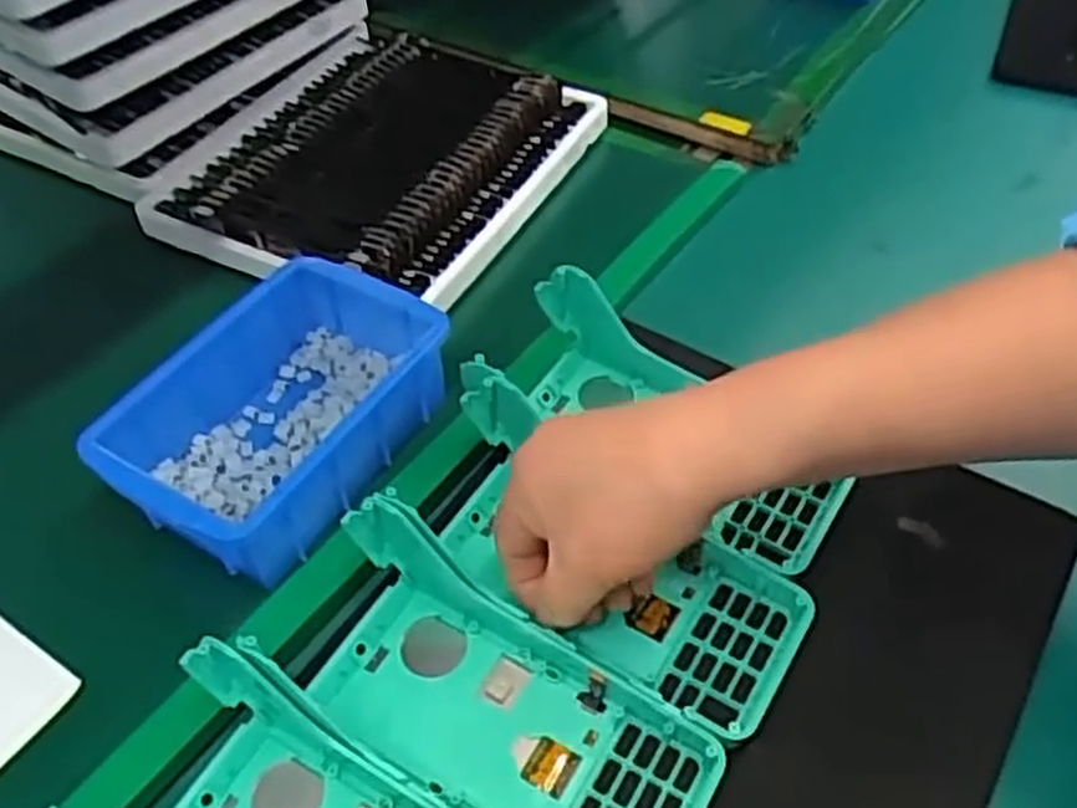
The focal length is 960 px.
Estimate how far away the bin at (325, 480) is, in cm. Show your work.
Edge pixels: (385, 283), (163, 526)
Real span ≈ 15.1 cm
Apparent span = sqrt((385 - 163)^2 + (526 - 283)^2) = 329 px
Depth = focal length * real span / apparent span = 960 * 15.1 / 329 = 44.1 cm
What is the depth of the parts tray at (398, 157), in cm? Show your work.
Edge pixels: (135, 212), (606, 102)
Real span ≈ 29.7 cm
Apparent span = sqrt((606 - 135)^2 + (212 - 102)^2) = 484 px
Depth = focal length * real span / apparent span = 960 * 29.7 / 484 = 58.9 cm
